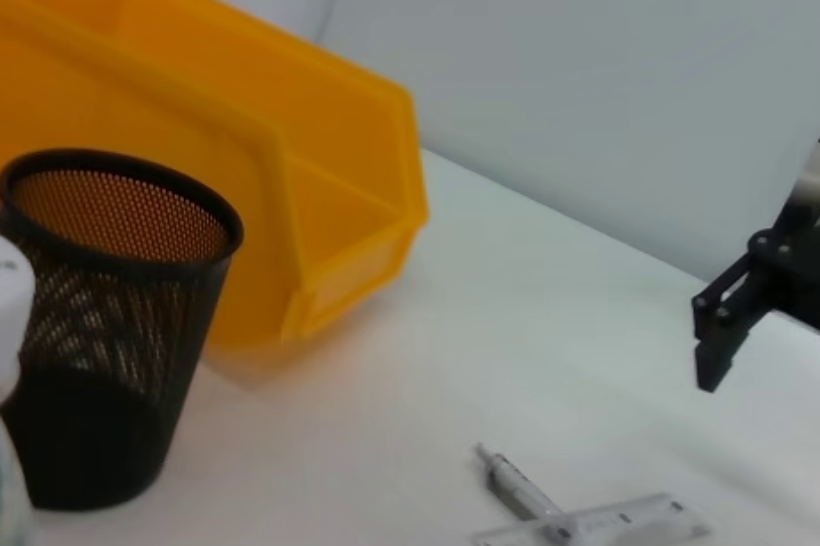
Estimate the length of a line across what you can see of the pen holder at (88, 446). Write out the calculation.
Physical size ≈ 12.5 cm
Edges: (118, 156), (118, 502)
Size in the image = 502 - 156 = 346 px
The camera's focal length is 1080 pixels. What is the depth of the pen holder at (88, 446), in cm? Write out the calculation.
Distance = focal length · physical size / size in the image = 1080 · 12.5 / 346 = 39.0 cm
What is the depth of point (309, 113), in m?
0.582
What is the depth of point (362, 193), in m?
0.580
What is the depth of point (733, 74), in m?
0.817
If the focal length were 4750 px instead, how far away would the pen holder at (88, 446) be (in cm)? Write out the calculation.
Distance = focal length · physical size / size in the image = 4750 · 12.5 / 346 = 171.6 cm
